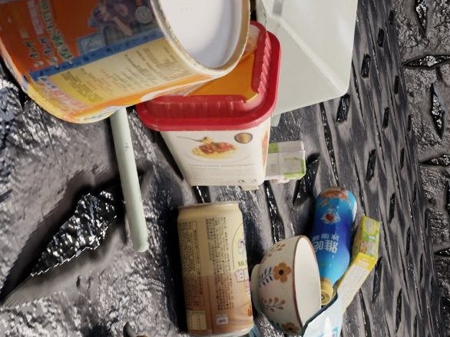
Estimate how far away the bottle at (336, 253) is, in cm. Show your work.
Edges: (338, 187), (322, 305)
Real span: about 17.5 cm
Apparent span = sqrt((338 - 322)^2 + (305 - 187)^2) = 119 px
Focal length: about 700 px
Distance = focal length * real span / apparent span = 700 * 17.5 / 119 = 102.9 cm
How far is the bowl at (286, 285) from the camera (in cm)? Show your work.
Edges: (290, 237), (290, 335)
Real span: about 11.2 cm
Apparent span = 335 - 237 = 98 px
Distance = focal length * real span / apparent span = 700 * 11.2 / 98 = 80.0 cm
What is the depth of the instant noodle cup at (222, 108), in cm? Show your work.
Edges: (146, 127), (274, 35)
Real span: about 14.0 cm
Apparent span = sqrt((274 - 146)^2 + (127 - 35)^2) = 158 px
Distance = focal length * real span / apparent span = 700 * 14.0 / 158 = 62.0 cm
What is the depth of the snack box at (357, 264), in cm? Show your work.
Edges: (376, 219), (343, 311)
Real span: about 14.8 cm
Apparent span = sqrt((376 - 343)^2 + (311 - 219)^2) = 98 px
Distance = focal length * real span / apparent span = 700 * 14.8 / 98 = 105.7 cm
